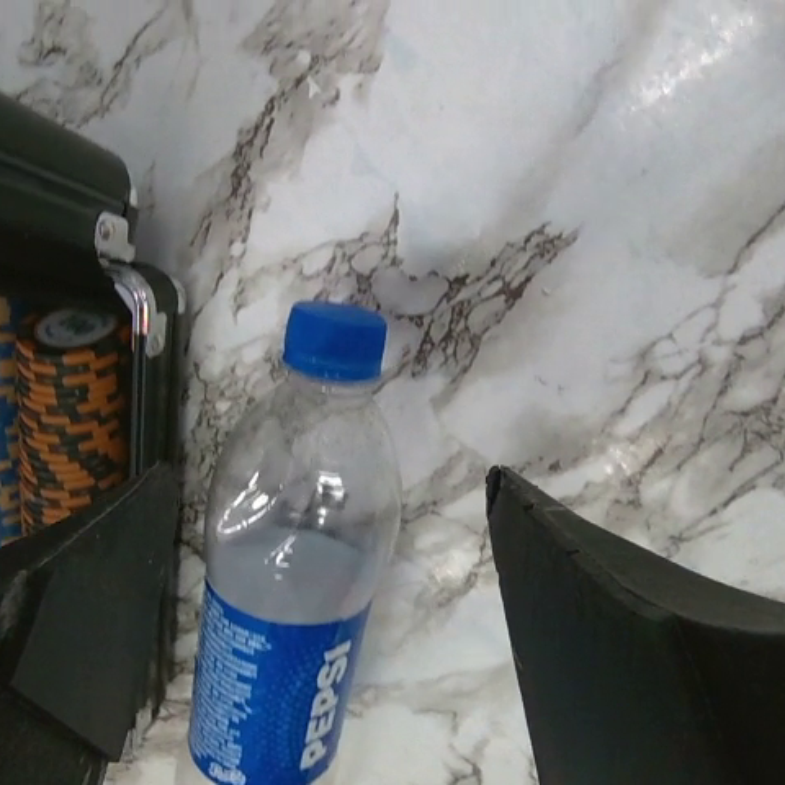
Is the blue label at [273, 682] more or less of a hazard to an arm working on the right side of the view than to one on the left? Less.
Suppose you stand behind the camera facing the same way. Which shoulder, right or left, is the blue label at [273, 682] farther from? Right.
